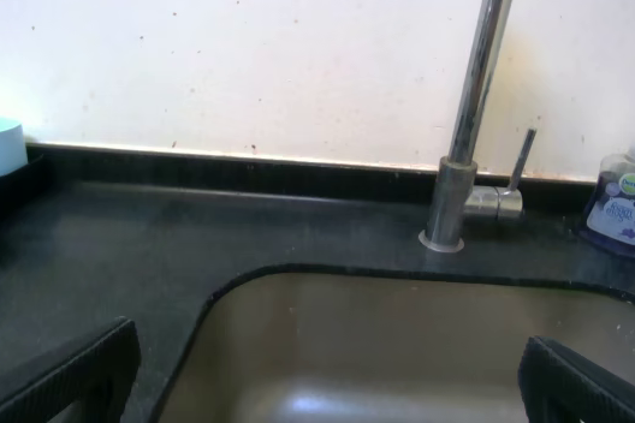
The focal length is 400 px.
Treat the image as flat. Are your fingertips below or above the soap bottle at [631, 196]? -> In the image, the fingertips are below the soap bottle at [631, 196].
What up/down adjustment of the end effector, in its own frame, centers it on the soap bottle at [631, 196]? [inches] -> The gripper should go 4 in down.
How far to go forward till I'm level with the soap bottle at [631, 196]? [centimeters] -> Approx. 30 cm.
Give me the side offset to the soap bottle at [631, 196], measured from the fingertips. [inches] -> Close to 12 in right.
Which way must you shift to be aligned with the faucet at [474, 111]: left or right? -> Right.
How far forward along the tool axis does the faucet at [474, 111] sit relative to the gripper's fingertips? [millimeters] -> Roughly 292 mm ahead of the tips.
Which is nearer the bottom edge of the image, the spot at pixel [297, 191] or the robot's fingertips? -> The robot's fingertips are nearer the bottom of the image than the spot at pixel [297, 191].
